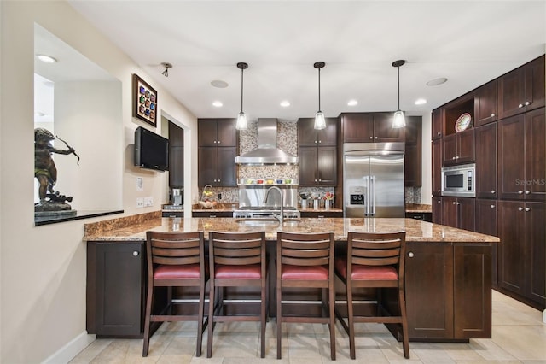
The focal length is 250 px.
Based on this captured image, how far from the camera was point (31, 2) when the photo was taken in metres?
1.54

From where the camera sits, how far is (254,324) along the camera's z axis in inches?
90.1

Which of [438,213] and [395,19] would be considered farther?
[438,213]

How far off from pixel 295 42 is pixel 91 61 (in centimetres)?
172

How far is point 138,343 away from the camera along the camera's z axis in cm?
201

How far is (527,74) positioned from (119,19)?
3975mm

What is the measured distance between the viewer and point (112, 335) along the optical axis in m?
2.00

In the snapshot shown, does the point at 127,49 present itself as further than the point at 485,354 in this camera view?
Yes

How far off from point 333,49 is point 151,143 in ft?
6.82

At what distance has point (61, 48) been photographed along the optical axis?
1.84 metres

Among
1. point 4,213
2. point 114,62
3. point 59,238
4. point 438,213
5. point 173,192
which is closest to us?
point 4,213

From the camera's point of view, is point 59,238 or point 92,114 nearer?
point 59,238

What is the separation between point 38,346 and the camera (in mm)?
1575

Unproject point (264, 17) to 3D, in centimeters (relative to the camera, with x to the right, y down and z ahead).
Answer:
(-7, -126, 189)

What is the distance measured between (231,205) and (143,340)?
310cm

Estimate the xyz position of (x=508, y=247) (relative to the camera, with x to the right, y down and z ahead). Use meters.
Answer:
(2.71, 0.75, 2.83)

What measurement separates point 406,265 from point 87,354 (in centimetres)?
256

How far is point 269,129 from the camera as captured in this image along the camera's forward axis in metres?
4.64

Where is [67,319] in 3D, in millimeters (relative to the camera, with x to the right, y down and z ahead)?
(-1511, 1015, 1809)

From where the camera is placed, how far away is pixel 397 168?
421 cm

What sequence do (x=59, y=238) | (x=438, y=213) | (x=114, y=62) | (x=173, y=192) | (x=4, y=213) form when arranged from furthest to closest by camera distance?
(x=173, y=192) > (x=438, y=213) > (x=114, y=62) > (x=59, y=238) > (x=4, y=213)

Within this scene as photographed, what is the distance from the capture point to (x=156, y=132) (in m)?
2.96

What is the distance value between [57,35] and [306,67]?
211 cm
